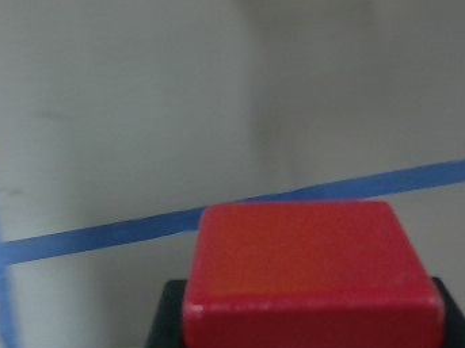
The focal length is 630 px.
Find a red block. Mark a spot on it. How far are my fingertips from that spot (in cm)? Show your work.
Where the fingertips would meet: pixel (300, 313), depth ≈ 16.0 cm
Red block: pixel (312, 312), depth ≈ 12.1 cm
Ahead = object depth − fingertip depth = 12.1 − 16.0 = -3.9 cm
Right of the fingertips ≈ -0.1 cm
Down from the fingertips ≈ -1.4 cm
Total distance = √(ahead² + right² + down²) = √((-3.9)² + (-0.1)² + (-1.4)²) = 4.1 cm
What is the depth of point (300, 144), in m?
0.272
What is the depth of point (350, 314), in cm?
12.1
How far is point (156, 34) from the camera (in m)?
0.267
